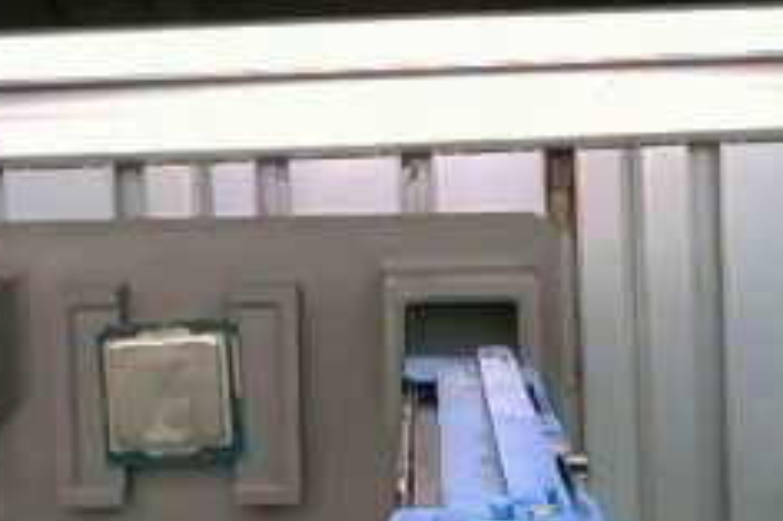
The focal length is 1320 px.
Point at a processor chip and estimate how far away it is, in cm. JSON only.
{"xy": [174, 399], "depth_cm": 34.4}
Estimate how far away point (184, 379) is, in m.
0.343
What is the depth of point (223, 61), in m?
0.361
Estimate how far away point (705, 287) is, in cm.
36.5
